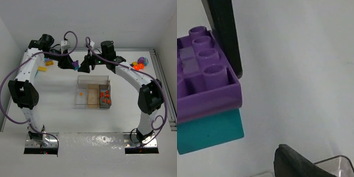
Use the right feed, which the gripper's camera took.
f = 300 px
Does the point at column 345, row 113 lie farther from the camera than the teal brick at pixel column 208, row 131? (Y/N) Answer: Y.
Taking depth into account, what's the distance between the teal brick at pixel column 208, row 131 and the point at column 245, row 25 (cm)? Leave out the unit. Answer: 39.4
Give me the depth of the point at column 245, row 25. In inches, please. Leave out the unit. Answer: 19.6
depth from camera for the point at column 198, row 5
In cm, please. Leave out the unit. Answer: 54.1
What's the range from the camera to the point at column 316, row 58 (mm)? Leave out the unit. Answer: 443
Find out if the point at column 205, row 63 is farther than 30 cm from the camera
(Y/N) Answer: N.
